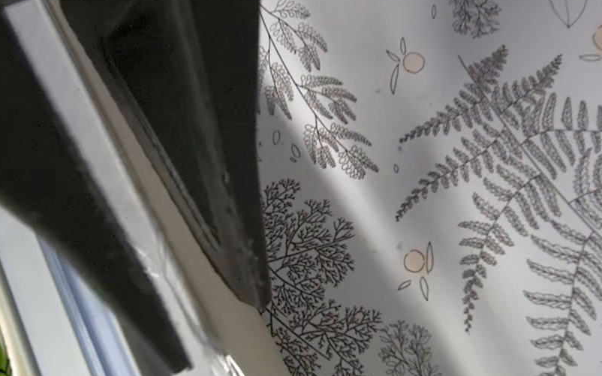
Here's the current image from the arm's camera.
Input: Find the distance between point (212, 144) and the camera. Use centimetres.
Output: Close to 9 centimetres.
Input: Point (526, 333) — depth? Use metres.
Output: The depth is 0.16 metres.
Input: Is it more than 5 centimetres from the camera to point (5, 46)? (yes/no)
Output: Yes.
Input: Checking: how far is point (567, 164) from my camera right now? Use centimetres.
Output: Around 18 centimetres.
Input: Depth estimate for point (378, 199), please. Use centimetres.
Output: Looks like 19 centimetres.
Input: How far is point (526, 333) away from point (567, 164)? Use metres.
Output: It's about 0.06 metres.
